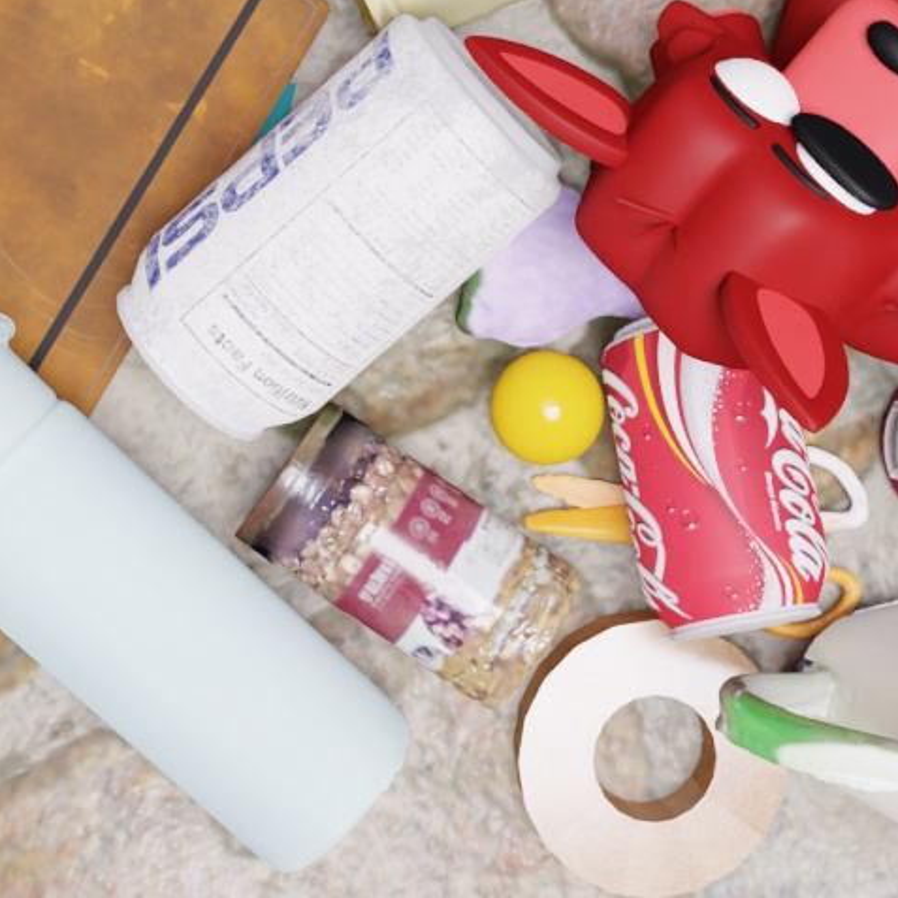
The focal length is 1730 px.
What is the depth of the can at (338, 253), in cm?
56.3
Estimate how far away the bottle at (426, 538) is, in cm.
58.6
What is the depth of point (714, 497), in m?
0.554
